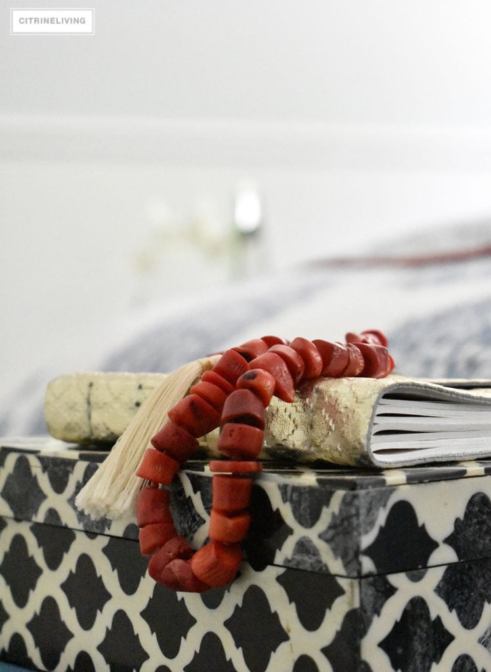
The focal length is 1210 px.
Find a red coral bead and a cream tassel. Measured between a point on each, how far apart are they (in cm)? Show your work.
Red coral bead: at (195, 415), depth ≈ 61.9 cm
Cream tassel: at (133, 446), depth ≈ 66.2 cm
Offset across the image ≈ 4.1 cm
Depth offset = 66.2 - 61.9 = 4.3 cm
Total distance = √(offset across the image² + depth offset²) = √(4.1² + 4.3²) = 5.9 cm
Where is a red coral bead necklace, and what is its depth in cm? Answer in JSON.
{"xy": [237, 443], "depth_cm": 58.6}
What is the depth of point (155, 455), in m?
0.63
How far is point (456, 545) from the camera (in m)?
0.60
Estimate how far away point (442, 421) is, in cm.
62.1
